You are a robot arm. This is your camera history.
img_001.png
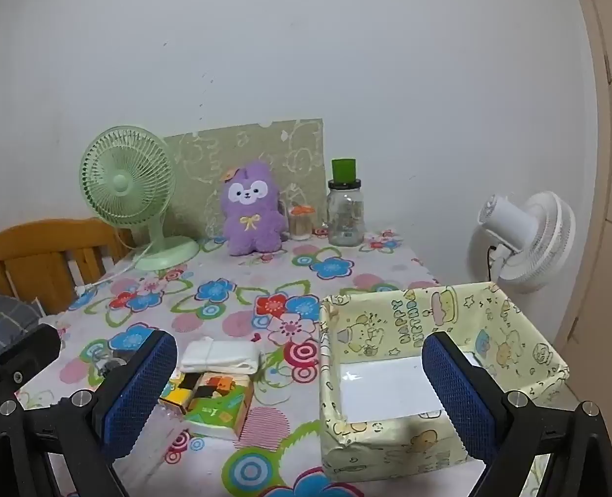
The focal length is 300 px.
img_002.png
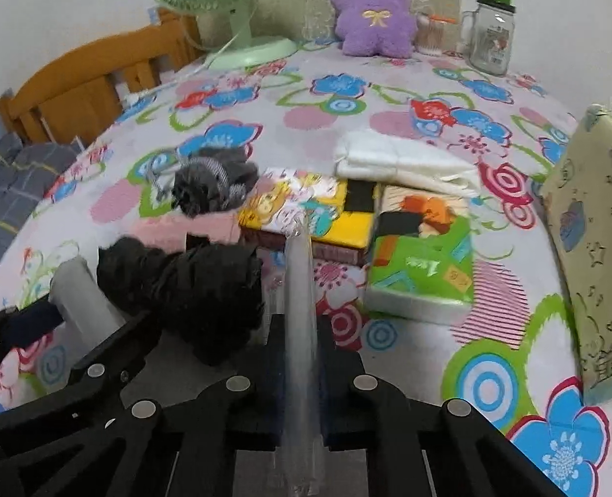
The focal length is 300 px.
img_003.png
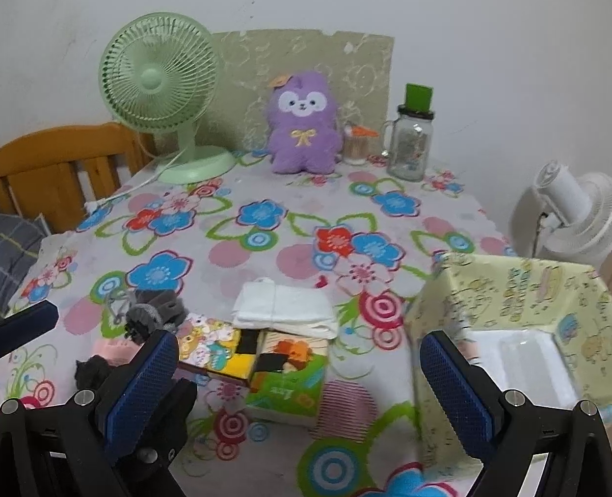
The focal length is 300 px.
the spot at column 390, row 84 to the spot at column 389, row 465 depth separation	40.1 cm
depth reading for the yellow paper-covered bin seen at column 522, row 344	24.2 cm
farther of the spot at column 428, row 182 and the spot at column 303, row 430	the spot at column 428, row 182
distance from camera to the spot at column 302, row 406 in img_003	19.4 cm
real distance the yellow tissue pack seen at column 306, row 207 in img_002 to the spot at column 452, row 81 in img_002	35.4 cm
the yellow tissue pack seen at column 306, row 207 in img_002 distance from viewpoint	16.5 cm
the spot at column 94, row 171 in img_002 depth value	26.7 cm
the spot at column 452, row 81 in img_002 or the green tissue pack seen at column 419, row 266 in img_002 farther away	the spot at column 452, row 81 in img_002
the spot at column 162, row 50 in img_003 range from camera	35.2 cm
